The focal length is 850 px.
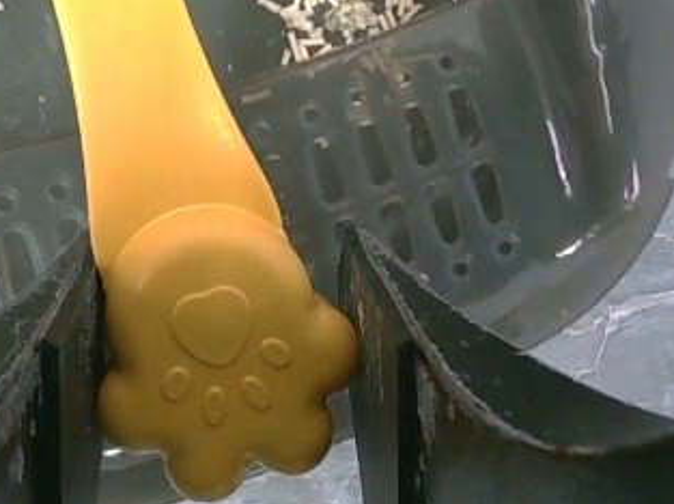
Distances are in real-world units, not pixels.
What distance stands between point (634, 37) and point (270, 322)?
0.10m

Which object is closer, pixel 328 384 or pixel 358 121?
pixel 328 384

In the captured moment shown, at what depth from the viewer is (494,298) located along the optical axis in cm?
17.1

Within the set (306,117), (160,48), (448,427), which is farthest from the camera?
(306,117)

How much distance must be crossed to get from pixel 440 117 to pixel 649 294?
12.6 cm

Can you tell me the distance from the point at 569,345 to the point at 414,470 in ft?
0.57

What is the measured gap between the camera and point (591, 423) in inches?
2.93

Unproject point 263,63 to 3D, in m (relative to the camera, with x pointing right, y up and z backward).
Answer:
(-0.020, 0.051, -0.224)

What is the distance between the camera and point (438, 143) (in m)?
0.17

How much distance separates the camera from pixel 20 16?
205mm

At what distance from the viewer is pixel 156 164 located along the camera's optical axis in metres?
0.12

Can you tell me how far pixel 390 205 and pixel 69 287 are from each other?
0.240 ft

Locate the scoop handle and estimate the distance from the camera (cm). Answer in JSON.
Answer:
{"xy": [121, 44], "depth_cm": 11.4}

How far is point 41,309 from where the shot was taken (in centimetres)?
10.7

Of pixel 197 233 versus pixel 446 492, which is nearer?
pixel 446 492

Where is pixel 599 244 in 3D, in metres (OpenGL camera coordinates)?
(0.051, 0.002, -0.173)

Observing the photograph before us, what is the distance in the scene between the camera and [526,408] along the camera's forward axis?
0.08 meters

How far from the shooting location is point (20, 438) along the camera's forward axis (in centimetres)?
8.1
